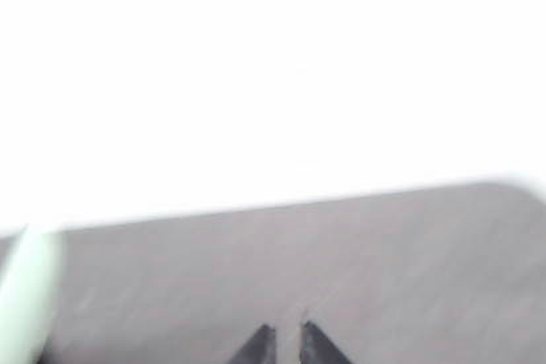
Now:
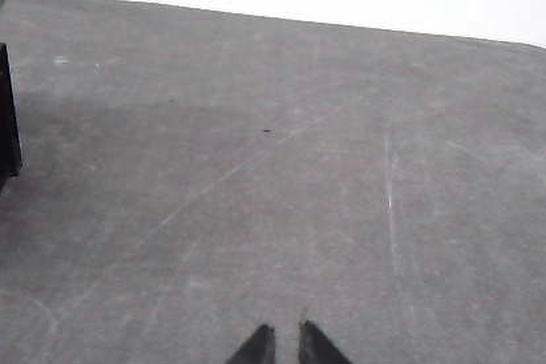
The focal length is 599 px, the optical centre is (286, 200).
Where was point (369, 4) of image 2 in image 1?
[344, 178]
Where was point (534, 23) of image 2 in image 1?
[493, 164]
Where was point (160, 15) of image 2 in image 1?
[163, 228]
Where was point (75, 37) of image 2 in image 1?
[93, 274]
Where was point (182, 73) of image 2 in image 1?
[190, 291]
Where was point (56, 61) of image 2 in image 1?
[79, 307]
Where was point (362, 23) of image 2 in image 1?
[341, 194]
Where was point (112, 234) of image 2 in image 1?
out of view
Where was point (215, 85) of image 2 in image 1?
[220, 298]
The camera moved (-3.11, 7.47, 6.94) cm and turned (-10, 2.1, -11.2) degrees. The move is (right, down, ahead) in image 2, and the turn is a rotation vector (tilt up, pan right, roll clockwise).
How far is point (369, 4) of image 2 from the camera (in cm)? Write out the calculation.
Match in image 1: (344, 178)
Lens distortion: small
Without the rotation = (344, 178) rotated by (10, -2.1, 11.2) degrees = (336, 82)
Parallax in y = 82 - 4 = 78 px
Pixels from centre = 82 - 200 = -118 px
Depth = (focal length * move down - pixels from centre * move ahead) / parallax = (599 * 7.47 - (-118) * 6.94) / 78 = (4474.53 - (-818.92)) / 78 = 5293.45 / 78 = 67.9 cm
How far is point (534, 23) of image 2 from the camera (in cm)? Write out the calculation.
Match in image 1: (493, 164)
Lens distortion: small
Without the rotation = (493, 164) rotated by (10, -2.1, 11.2) degrees = (486, 98)
Parallax in y = 98 - 23 = 75 px
Pixels from centre = 98 - 200 = -102 px
Depth = (focal length * move down - pixels from centre * move ahead) / parallax = (599 * 7.47 - (-102) * 6.94) / 75 = (4474.53 - (-707.88)) / 75 = 5182.41 / 75 = 69.1 cm
